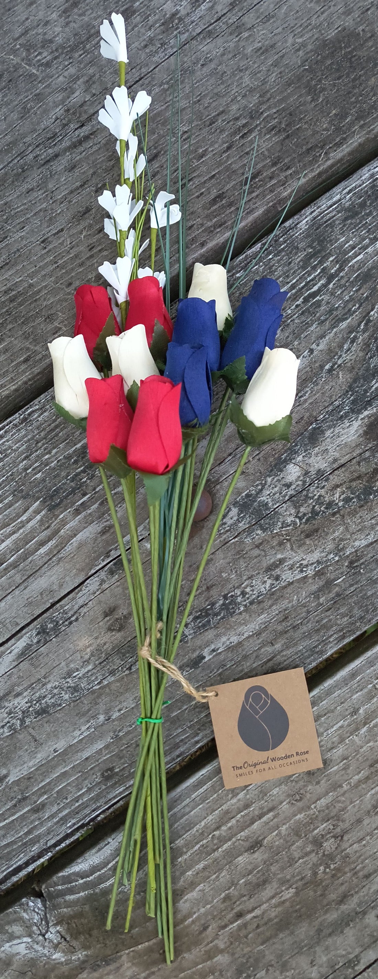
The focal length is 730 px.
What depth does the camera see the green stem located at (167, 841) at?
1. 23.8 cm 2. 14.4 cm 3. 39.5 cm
3.

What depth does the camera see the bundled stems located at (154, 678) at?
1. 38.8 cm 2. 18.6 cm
1.

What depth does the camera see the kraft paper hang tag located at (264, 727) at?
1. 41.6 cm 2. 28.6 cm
1.

